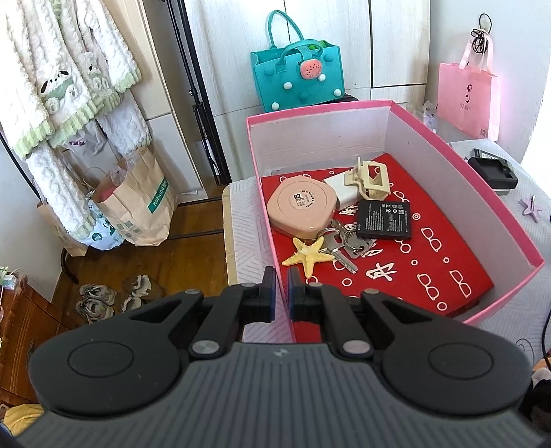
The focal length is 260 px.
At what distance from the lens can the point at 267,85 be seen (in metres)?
0.745

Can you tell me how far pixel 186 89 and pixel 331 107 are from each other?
41.40 inches

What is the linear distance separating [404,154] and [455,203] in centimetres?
11.2

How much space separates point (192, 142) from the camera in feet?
3.959

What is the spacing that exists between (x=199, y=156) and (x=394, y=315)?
51.43 inches

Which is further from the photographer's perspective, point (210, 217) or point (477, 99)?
point (210, 217)

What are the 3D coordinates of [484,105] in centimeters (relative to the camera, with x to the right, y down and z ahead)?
(74.4, -39.0, 64.7)

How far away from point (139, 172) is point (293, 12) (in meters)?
0.841

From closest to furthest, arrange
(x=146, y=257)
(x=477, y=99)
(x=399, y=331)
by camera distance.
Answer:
(x=399, y=331) < (x=477, y=99) < (x=146, y=257)

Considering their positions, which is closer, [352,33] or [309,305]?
[309,305]

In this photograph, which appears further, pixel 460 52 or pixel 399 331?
pixel 460 52

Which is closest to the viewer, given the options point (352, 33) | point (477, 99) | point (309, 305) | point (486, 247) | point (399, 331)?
point (399, 331)

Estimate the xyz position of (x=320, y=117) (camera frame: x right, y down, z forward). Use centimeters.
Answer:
(5.4, -12.4, 31.6)

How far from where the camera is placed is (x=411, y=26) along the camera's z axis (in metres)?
0.810

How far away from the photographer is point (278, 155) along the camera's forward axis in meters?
0.342

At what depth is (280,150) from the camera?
1.109 feet

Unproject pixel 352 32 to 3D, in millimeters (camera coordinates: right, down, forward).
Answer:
(291, -724, 816)

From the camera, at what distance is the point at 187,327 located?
0.074 meters

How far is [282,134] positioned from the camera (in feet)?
1.061

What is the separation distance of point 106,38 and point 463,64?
4.367 ft

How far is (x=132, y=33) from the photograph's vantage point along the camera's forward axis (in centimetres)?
69.4

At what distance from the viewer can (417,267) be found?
0.228 meters

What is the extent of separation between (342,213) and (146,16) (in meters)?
1.049
